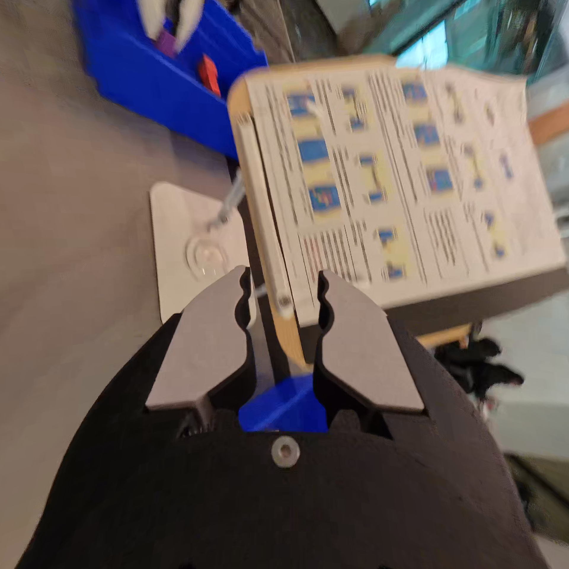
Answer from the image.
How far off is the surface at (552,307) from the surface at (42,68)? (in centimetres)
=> 479.9 cm
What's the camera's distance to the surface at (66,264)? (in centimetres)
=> 25.0 cm
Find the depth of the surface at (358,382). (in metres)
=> 0.068 m
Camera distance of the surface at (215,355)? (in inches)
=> 3.0 in
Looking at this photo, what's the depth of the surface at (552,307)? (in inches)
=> 123.7 in
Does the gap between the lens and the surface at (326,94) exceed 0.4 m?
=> no
